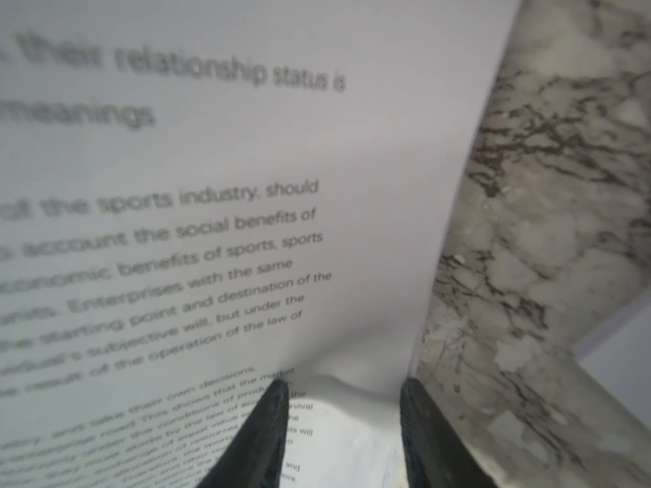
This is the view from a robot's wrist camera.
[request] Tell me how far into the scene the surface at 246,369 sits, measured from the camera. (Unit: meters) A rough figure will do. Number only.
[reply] 0.09
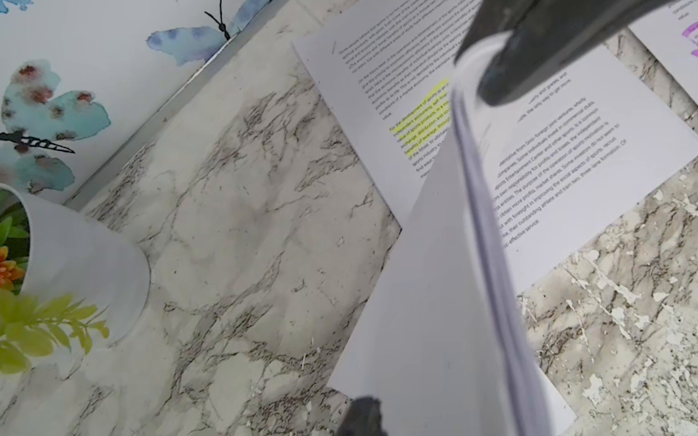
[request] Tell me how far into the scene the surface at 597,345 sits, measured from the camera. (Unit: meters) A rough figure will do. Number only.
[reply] 0.28
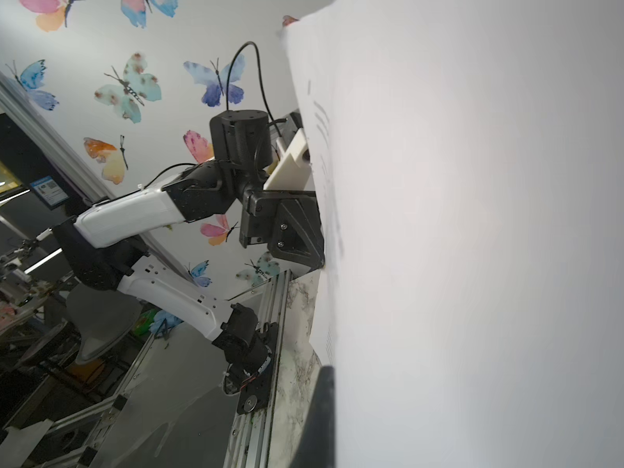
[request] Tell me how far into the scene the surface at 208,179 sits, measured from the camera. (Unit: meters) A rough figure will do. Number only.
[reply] 0.34
